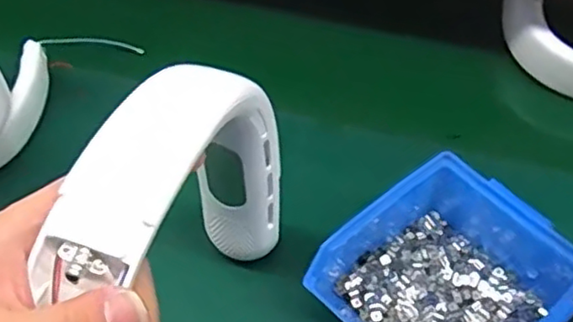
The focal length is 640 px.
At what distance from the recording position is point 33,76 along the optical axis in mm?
506

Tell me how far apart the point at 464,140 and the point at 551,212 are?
8.9 cm

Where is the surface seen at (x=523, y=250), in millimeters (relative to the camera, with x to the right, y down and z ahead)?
(165, 63, 446)

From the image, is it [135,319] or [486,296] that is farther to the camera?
[486,296]

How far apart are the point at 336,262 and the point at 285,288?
38 mm

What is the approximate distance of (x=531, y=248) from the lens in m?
0.446

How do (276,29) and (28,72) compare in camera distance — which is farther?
(276,29)

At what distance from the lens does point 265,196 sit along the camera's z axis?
1.270 ft

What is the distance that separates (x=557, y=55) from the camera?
1.844 feet

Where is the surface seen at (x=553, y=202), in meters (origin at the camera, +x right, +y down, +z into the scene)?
(0.212, 0.033, 0.511)

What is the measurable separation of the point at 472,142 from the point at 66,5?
41.6cm

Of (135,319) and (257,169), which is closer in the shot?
(135,319)

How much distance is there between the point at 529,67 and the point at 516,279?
226 millimetres

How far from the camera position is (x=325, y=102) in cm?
54.3

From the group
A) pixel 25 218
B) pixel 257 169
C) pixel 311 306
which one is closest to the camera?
pixel 25 218

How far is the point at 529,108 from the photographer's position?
1.871 feet

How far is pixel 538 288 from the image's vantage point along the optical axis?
16.74 inches

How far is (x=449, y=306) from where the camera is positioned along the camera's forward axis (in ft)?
1.385

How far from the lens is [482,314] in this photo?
0.414m

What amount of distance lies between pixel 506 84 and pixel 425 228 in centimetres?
19.6

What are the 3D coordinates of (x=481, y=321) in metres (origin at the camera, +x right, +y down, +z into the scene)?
(0.126, 0.104, 0.411)

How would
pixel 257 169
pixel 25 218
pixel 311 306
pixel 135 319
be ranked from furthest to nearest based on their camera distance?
pixel 311 306 → pixel 257 169 → pixel 25 218 → pixel 135 319

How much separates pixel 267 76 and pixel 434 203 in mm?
178
